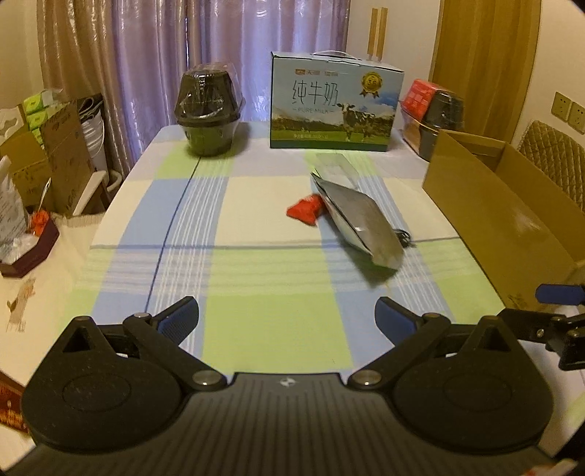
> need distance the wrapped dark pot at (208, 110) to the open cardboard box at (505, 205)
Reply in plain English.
The estimated distance from the open cardboard box at (505, 205) to the wrapped dark pot at (208, 110) is 49.8 centimetres.
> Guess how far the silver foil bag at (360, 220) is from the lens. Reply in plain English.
Relative to the camera, the silver foil bag at (360, 220) sits at a depth of 32.6 centimetres.
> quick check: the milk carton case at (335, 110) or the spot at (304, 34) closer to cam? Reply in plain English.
Weighing the milk carton case at (335, 110) against the spot at (304, 34) for camera distance, the nearer is the milk carton case at (335, 110).
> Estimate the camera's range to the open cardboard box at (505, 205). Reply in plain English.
From where the picture was taken, the open cardboard box at (505, 205) is about 28.3 centimetres away.
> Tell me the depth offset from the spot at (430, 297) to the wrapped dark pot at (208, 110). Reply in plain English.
Depth-wise, the wrapped dark pot at (208, 110) exceeds the spot at (430, 297) by 13.7 centimetres.
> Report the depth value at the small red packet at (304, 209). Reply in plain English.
The depth of the small red packet at (304, 209) is 39.1 centimetres.
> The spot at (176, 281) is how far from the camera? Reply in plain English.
The spot at (176, 281) sits 30.6 centimetres from the camera.
